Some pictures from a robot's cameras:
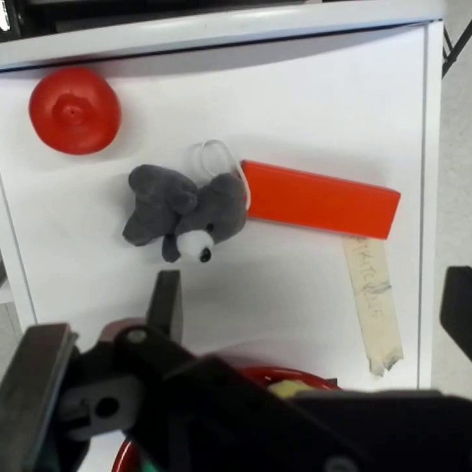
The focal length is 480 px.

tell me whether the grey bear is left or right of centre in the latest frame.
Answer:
Left.
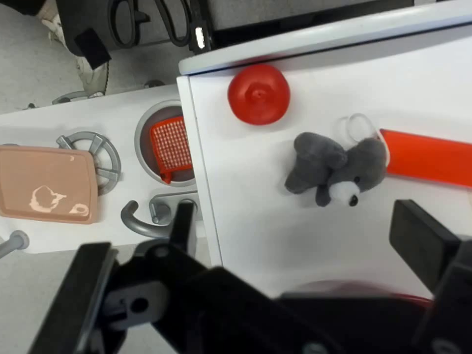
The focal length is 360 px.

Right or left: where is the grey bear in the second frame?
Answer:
Right.
